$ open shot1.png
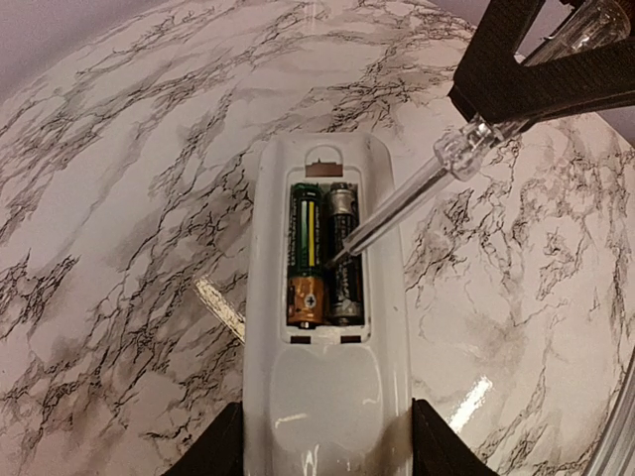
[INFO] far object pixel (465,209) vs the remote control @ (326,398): pixel (465,209)
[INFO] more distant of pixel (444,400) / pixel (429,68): pixel (429,68)
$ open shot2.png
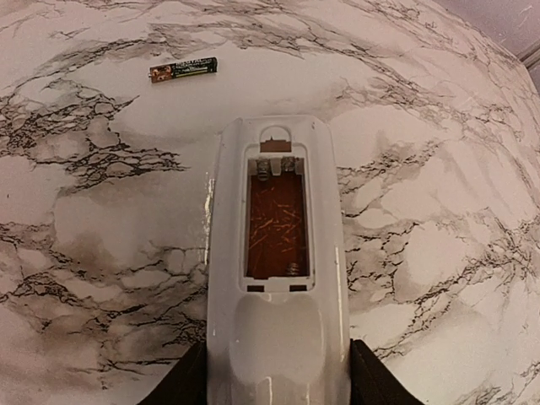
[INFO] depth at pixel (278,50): 18.6 cm
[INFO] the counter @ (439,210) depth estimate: 18.5 cm
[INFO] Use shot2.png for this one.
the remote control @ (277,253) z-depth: 9.7 cm
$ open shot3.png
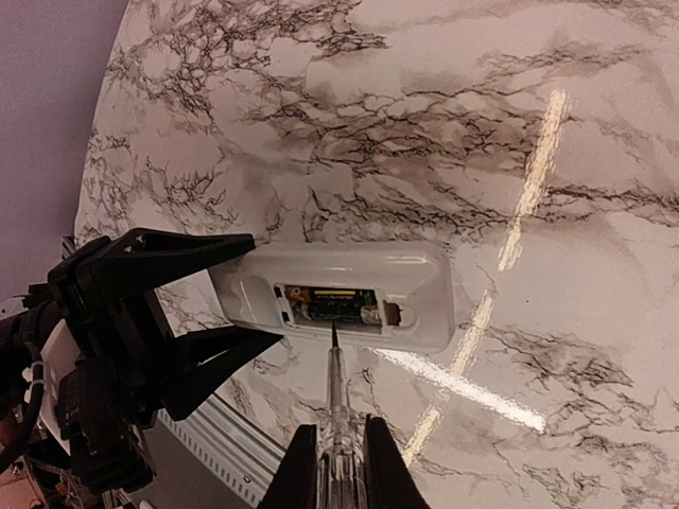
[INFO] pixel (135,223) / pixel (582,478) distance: 56.9 cm
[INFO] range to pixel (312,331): 17.0 cm
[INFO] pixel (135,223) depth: 45.5 cm
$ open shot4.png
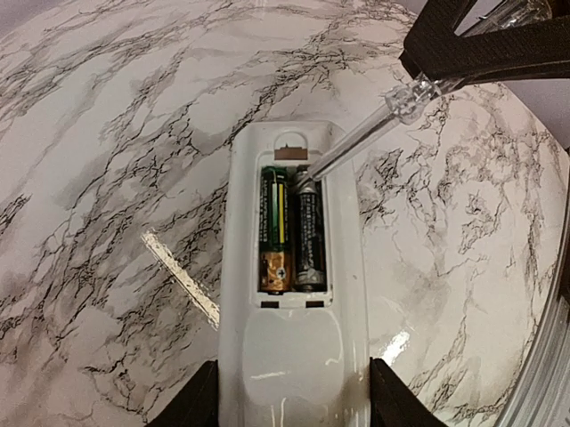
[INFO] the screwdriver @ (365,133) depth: 9.1 cm
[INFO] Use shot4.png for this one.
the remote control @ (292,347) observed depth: 8.1 cm
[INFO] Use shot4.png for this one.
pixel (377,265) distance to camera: 19.9 cm
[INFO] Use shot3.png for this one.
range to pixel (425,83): 24.4 cm
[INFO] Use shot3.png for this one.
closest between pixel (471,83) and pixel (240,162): pixel (471,83)
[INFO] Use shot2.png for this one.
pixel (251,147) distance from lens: 11.0 cm
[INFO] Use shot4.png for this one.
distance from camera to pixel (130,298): 16.1 cm
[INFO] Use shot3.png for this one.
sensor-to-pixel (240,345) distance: 19.1 cm
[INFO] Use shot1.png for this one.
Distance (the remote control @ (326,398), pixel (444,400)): 13.6 cm
